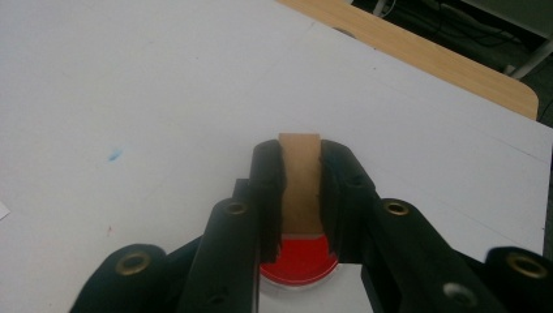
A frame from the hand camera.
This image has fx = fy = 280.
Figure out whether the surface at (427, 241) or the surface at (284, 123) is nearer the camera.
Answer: surface at (427, 241)
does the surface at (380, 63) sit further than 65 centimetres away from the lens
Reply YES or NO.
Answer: NO
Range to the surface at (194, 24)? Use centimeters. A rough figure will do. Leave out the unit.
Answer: 32
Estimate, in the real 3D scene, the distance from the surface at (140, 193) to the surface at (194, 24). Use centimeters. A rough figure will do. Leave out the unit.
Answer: 20
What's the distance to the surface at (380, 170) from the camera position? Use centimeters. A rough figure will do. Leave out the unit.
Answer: 25
